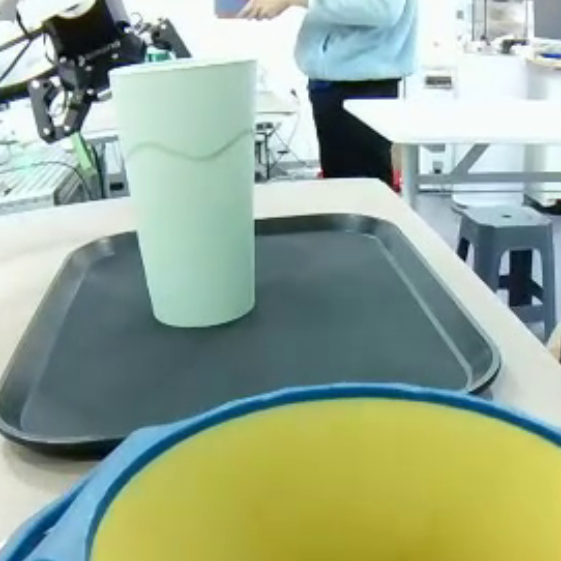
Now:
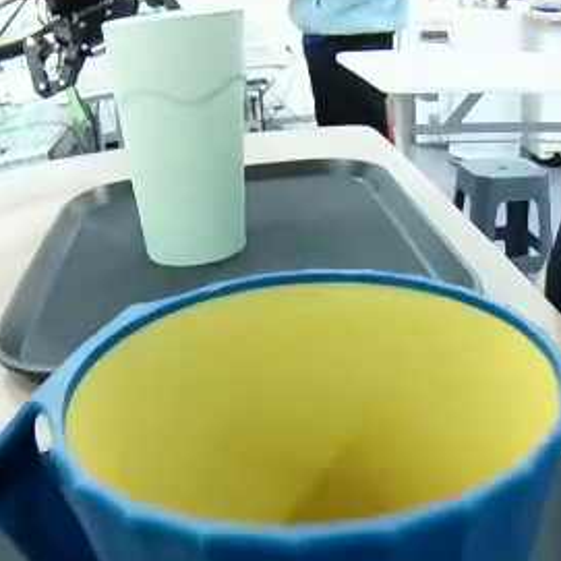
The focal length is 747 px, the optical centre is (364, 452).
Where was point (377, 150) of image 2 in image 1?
[387, 205]
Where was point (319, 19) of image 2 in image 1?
[326, 65]
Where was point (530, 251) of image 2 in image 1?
[534, 300]
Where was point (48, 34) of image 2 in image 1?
[54, 77]
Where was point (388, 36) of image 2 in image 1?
[394, 83]
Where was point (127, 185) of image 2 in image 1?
[132, 237]
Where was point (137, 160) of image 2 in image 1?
[143, 214]
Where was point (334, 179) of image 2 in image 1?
[345, 235]
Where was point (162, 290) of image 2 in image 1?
[168, 353]
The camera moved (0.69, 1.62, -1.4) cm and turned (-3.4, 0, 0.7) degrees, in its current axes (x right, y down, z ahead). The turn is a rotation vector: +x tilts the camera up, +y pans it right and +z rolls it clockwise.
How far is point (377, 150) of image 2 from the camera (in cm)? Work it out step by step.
Same point in image 1: (387, 205)
Lens distortion: too large to triangulate
Depth ≈ 69.5 cm
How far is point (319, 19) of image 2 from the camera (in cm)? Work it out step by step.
Same point in image 1: (326, 65)
Lens distortion: too large to triangulate
Depth ≈ 172.6 cm
